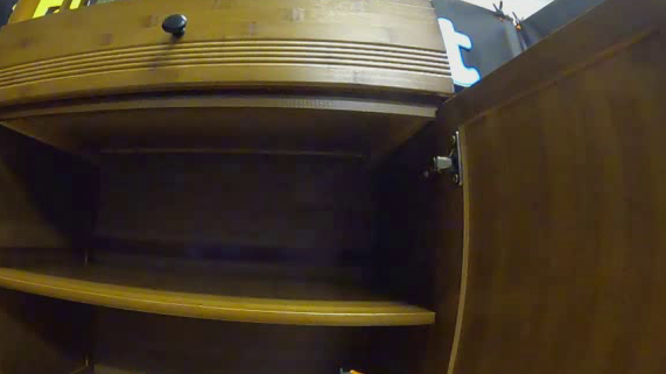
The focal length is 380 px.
Pick the farther one: the point at (319, 105) or the point at (58, 226). Answer: The point at (58, 226) is farther.
Depth estimate for the point at (245, 132), please. Give it in cm. Answer: Looks like 46.9 cm.
Which object, the point at (239, 209) or the point at (327, 96), has more distance to the camera? Answer: I think the point at (239, 209).
Please verify whether the lens is less than 50 cm from the point at (523, 42). True or false? Answer: False
The point at (267, 183): less than 40 cm from camera? True or false? Answer: False
Between the point at (327, 96) and the point at (58, 226), how far is it in cm? Answer: Approximately 48.5 cm.
